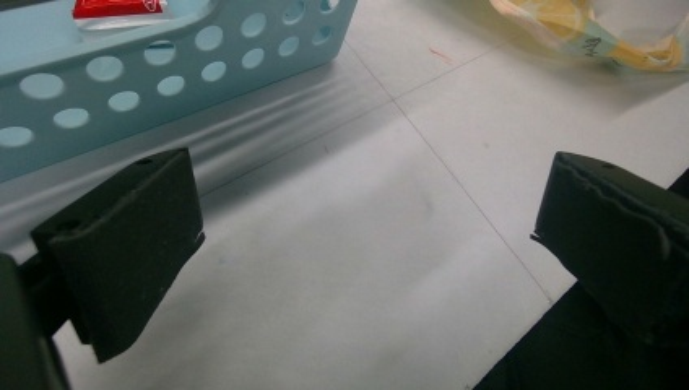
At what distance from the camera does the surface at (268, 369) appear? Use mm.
Close to 110 mm.
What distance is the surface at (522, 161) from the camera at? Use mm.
It's 165 mm away.
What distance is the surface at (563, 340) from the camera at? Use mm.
The camera is 132 mm from the surface at (563, 340).
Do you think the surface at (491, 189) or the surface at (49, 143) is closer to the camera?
Looks like the surface at (49, 143).
